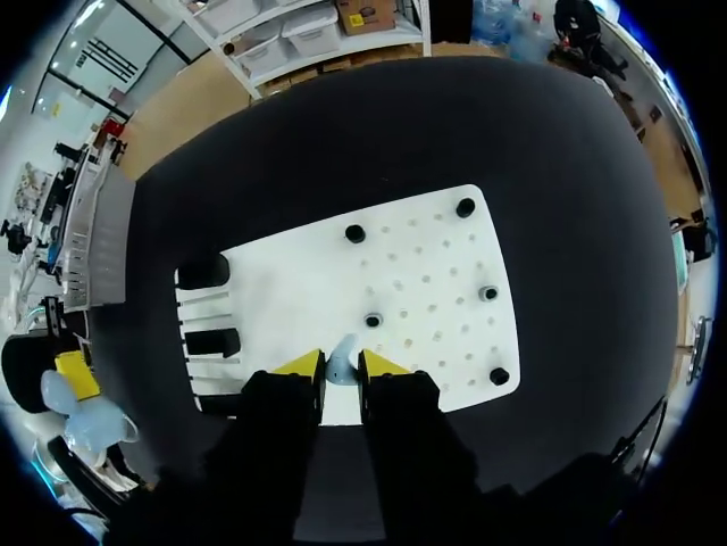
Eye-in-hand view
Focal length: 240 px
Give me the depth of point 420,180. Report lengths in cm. About 17.0 cm.
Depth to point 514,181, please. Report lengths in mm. Approximately 151 mm.
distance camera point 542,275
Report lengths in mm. Estimated at 138 mm.
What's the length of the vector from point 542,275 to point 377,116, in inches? approx 7.6 in
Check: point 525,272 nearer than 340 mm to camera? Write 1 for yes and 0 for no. 1
